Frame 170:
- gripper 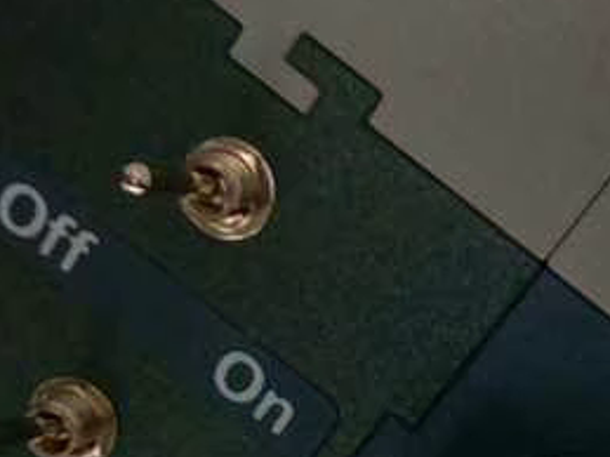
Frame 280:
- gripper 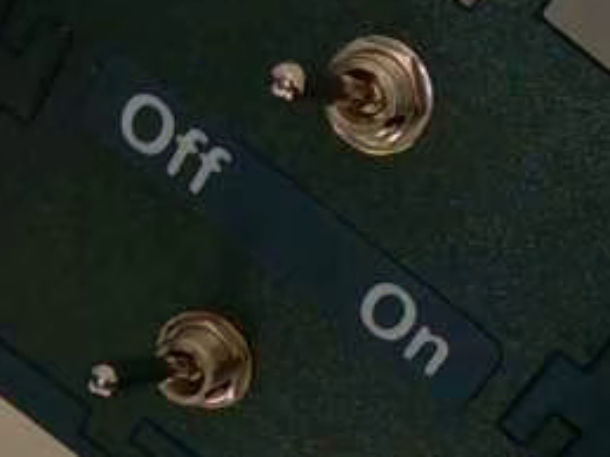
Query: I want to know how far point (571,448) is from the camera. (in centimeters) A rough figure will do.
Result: Roughly 15 cm.
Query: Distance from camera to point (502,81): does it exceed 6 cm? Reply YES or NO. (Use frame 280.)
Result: YES.
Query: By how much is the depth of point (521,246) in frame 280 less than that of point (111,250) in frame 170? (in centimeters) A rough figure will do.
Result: 4 cm.
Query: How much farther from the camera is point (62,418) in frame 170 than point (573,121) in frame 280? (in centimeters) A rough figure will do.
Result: 5 cm.
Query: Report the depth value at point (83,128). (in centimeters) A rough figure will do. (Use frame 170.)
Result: Roughly 18 cm.
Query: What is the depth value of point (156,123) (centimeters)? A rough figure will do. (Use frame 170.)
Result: Roughly 18 cm.
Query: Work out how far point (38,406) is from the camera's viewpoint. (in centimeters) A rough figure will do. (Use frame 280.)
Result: Roughly 19 cm.
